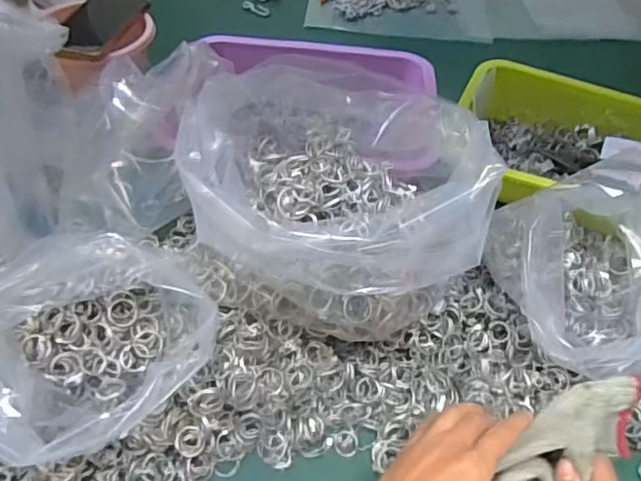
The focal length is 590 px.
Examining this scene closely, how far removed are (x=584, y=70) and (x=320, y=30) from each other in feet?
1.370

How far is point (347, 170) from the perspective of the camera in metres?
0.409

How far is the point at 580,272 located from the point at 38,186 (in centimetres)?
50.7

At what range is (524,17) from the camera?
37.99 inches

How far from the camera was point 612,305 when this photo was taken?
474 mm

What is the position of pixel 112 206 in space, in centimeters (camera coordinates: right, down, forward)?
(-18.9, -3.1, 53.3)

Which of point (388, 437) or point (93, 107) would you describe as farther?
point (93, 107)

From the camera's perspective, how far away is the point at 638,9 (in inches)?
39.65

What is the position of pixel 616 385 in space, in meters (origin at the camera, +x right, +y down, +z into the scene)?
(0.209, 0.102, 0.413)

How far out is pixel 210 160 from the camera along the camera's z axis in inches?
14.53

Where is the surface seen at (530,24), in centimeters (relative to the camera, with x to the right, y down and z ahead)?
(34.1, -35.1, 95.3)

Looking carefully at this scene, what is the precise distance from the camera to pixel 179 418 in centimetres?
44.2

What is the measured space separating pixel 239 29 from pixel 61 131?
38.5 cm

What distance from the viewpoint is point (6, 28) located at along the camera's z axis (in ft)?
1.834

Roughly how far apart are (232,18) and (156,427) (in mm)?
669

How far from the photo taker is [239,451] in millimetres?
455

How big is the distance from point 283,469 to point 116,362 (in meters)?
0.152

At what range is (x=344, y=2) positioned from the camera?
3.128 ft

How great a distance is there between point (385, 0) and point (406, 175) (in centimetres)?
59.4

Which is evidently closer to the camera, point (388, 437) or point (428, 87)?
point (388, 437)

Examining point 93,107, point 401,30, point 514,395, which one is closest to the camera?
point 514,395

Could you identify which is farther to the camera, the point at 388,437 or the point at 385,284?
the point at 388,437

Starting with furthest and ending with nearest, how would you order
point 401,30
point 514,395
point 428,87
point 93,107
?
point 401,30, point 428,87, point 93,107, point 514,395
